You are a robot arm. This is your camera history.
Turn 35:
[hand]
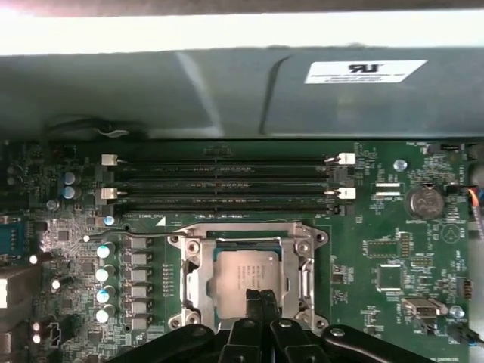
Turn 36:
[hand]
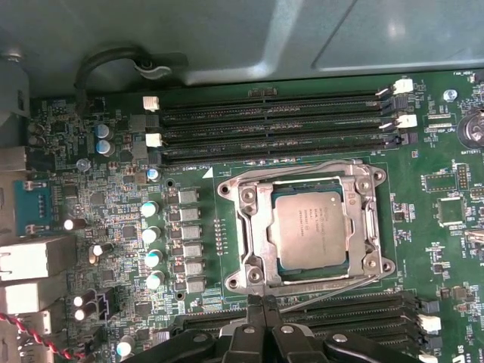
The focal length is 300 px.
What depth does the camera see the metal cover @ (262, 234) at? Approximately 6.8 inches.
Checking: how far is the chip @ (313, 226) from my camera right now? That's 6.8 inches.
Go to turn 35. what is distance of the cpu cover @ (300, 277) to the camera I'd say 7.4 inches.
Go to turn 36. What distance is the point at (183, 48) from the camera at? 5.7 inches from the camera.
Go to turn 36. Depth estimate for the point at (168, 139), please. Maybe 6.9 inches.
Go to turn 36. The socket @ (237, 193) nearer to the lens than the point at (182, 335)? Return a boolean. false
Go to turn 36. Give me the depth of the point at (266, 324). It's 4.7 inches away.
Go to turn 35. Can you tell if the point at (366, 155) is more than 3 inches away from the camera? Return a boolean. true
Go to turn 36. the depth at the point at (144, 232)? Roughly 6.6 inches.
